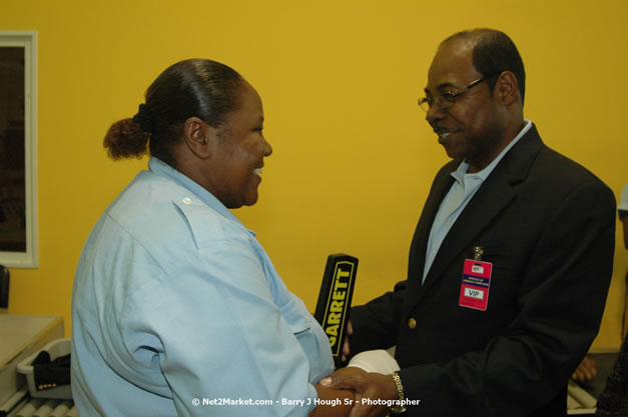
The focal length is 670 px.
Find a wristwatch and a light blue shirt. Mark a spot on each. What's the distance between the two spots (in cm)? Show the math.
Wristwatch: at (400, 395), depth ≈ 113.5 cm
Light blue shirt: at (461, 200), depth ≈ 127.9 cm
Difference across the image ≈ 35.9 cm
Depth difference = 127.9 − 113.5 = 14.4 cm
Distance = √(difference across the image² + depth difference²) = √(35.9² + 14.4²) = 38.7 cm
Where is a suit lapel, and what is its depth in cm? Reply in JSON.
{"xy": [427, 224], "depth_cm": 135.4}
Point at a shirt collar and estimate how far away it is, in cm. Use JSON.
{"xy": [192, 188], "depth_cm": 99.1}
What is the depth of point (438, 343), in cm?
120.6
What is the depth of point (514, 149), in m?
1.222
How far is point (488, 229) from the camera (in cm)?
117.6
